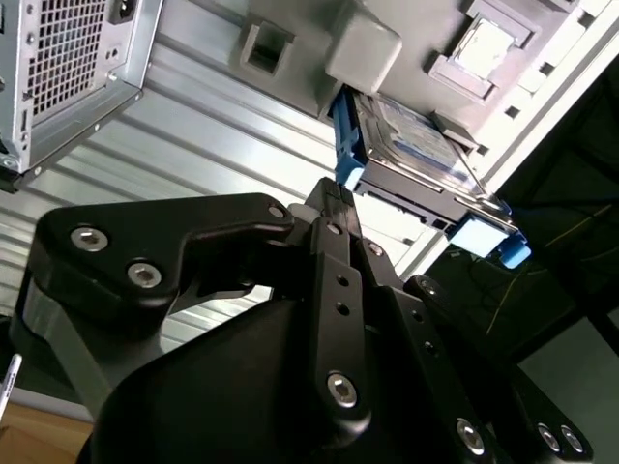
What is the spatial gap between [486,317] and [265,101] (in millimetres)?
1597

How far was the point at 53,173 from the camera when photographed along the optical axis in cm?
37.4

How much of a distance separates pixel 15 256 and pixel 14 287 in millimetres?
55

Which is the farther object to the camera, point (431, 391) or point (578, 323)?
point (578, 323)

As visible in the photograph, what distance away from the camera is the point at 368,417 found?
6.2 centimetres

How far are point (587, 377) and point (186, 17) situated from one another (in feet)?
5.983

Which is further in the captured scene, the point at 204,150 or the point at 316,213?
the point at 204,150

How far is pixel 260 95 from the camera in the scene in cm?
32.9

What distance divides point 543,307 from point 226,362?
6.049ft

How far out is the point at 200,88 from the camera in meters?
0.326

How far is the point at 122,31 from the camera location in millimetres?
268

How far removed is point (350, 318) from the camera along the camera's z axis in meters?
0.083

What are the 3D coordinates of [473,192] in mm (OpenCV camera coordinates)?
(97, -22, 223)

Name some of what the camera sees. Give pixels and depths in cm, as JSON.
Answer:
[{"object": "disk", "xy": [412, 144], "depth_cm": 24.0}]

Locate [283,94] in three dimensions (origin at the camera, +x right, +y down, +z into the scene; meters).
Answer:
(-0.021, -0.116, 0.324)

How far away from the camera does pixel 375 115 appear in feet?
0.831

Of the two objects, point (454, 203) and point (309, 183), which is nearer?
point (454, 203)

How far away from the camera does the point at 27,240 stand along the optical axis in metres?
0.423
